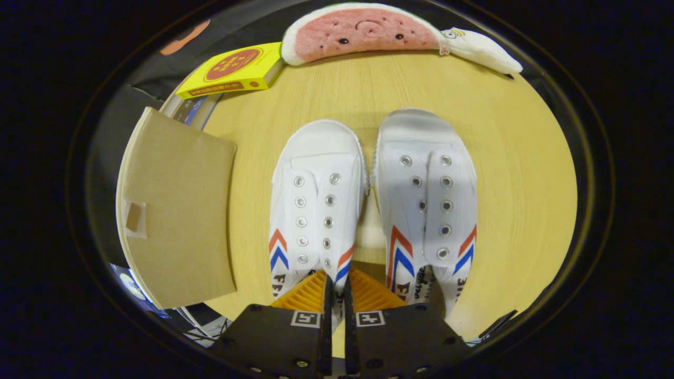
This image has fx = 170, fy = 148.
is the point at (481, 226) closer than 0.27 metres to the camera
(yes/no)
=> Yes.
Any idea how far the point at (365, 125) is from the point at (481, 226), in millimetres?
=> 171 millimetres.
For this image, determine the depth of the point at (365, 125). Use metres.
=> 0.171 metres.
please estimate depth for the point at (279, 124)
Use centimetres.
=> 20.4 centimetres.
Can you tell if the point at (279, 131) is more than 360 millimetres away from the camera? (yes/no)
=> No.
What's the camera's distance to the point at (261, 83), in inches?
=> 8.0 inches.
